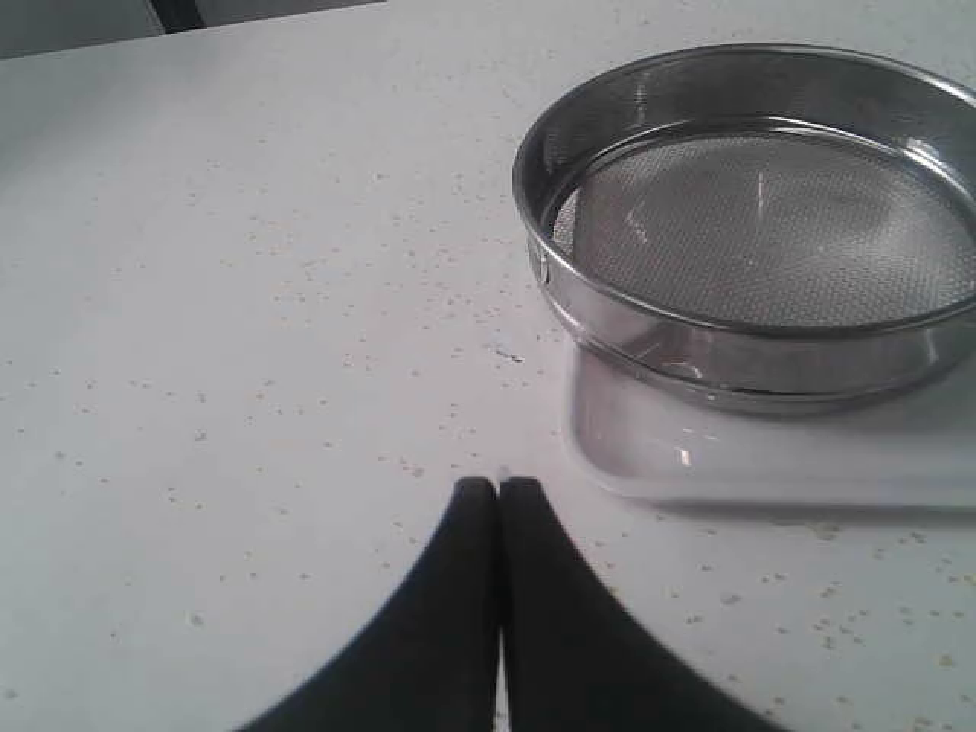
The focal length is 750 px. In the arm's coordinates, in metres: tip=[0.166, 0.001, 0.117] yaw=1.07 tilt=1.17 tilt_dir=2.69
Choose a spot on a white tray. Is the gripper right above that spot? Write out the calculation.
White tray: at (903, 450)
Where the gripper would land: below the picture
Error right in the picture: about 0.131 m
Error up in the picture: about 0.099 m
Picture right, in the arm's axes = (cos(yaw), sin(yaw)) = (cos(1.07), sin(1.07)) = (0.480, 0.877)
Picture up, in the arm's axes = (-sin(yaw), cos(yaw)) = (-0.877, 0.480)
Move = error right * picture right + error up * picture up = 0.131 * (0.480, 0.877) + 0.099 * (-0.877, 0.480) = (-0.024, 0.162) m
Goal = tip + move = (0.166, 0.001) + (-0.024, 0.162) = (0.142, 0.163) m
Distance to move = sqrt((-0.024)^2 + 0.162^2) = 0.164 m
Lined up (within 0.02 m)? 0.164 >= 0.02, so no
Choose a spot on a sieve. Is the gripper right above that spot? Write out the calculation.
Sieve: at (751, 214)
Where the gripper would land: below the picture
Error right in the picture: about 0.109 m
Error up in the picture: about 0.222 m
Picture right, in the arm's axes = (cos(yaw), sin(yaw)) = (cos(1.07), sin(1.07)) = (0.480, 0.877)
Picture up, in the arm's axes = (-sin(yaw), cos(yaw)) = (-0.877, 0.480)
Move = error right * picture right + error up * picture up = 0.109 * (0.480, 0.877) + 0.222 * (-0.877, 0.480) = (-0.142, 0.202) m
Goal = tip + move = (0.166, 0.001) + (-0.142, 0.202) = (0.024, 0.203) m
Distance to move = sqrt((-0.142)^2 + 0.202^2) = 0.247 m
Lined up (within 0.02 m)? 0.247 >= 0.02, so no
